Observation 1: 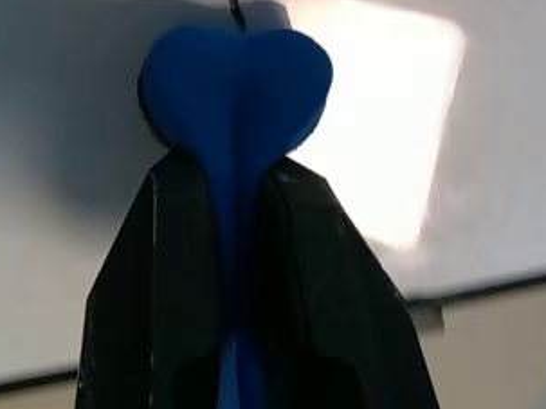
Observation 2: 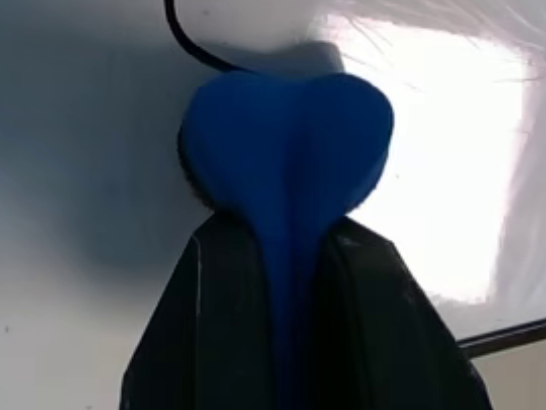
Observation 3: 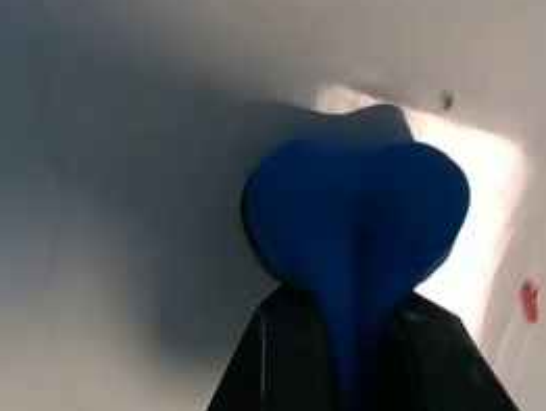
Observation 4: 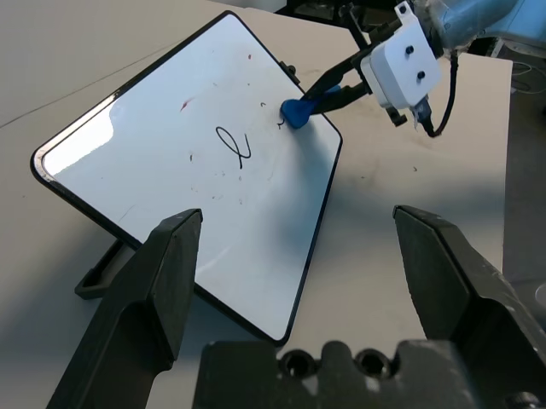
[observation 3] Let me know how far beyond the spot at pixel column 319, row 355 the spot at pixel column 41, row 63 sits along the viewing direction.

about 2.1 cm

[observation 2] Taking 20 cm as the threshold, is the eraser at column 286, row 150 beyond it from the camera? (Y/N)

N

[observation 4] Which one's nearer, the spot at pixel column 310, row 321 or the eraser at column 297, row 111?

the spot at pixel column 310, row 321

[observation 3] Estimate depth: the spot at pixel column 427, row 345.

about 9.7 cm

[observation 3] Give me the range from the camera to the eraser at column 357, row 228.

about 11.4 cm

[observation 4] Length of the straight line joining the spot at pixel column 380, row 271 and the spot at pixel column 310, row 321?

about 5.0 cm

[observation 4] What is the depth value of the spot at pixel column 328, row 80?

about 20.4 cm

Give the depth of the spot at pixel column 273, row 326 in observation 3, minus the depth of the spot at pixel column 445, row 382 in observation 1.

-9.7 cm

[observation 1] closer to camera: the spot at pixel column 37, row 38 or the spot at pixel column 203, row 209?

the spot at pixel column 203, row 209

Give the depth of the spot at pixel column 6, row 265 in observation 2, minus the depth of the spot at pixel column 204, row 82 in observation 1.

4.4 cm

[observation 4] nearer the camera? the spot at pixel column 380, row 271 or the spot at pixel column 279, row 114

the spot at pixel column 380, row 271

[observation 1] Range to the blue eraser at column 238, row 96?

about 11.4 cm

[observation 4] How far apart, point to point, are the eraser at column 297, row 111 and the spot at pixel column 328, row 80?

about 2.7 cm

